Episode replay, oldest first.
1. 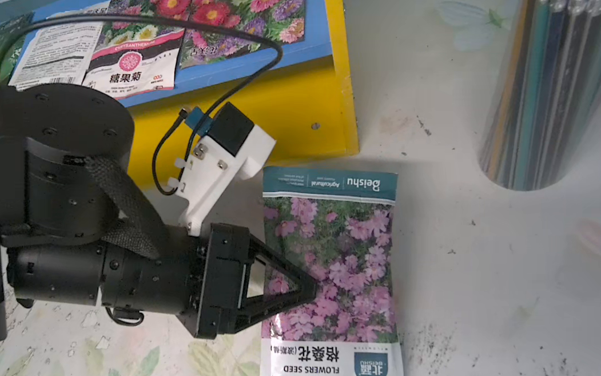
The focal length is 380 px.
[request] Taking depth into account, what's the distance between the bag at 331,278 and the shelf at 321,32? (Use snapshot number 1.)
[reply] Approximately 184 millimetres.
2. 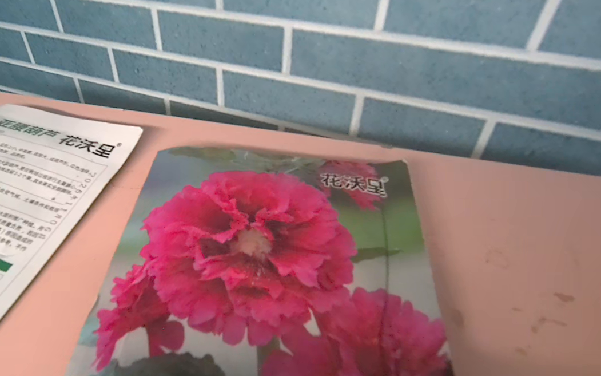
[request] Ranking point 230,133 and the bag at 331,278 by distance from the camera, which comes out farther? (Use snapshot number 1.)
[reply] It's the bag at 331,278.
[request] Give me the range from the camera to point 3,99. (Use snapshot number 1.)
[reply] The camera is 152 millimetres from point 3,99.
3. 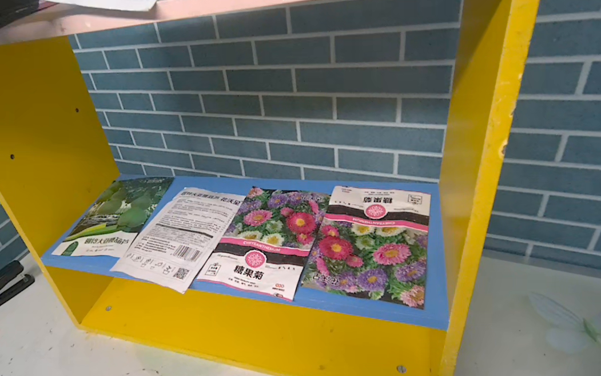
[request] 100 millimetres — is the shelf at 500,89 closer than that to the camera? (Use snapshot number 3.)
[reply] Nope.
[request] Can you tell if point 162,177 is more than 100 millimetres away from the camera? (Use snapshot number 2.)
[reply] Yep.
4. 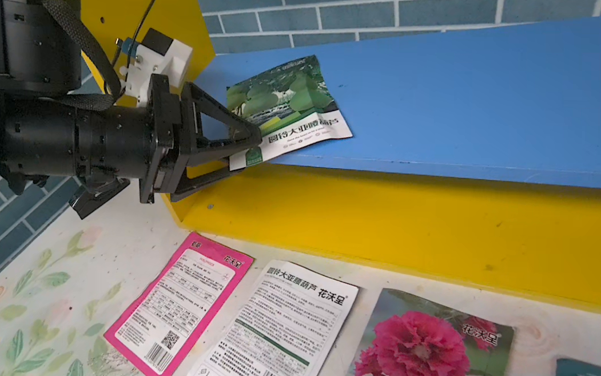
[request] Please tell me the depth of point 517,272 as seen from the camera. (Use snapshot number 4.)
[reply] Roughly 407 millimetres from the viewpoint.
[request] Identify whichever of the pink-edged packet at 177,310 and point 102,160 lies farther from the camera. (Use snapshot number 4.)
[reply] the pink-edged packet at 177,310
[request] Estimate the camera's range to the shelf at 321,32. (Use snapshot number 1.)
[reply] Maybe 324 millimetres.
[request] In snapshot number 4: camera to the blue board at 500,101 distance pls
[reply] The depth is 367 millimetres.
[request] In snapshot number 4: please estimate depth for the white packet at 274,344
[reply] 395 millimetres or so.
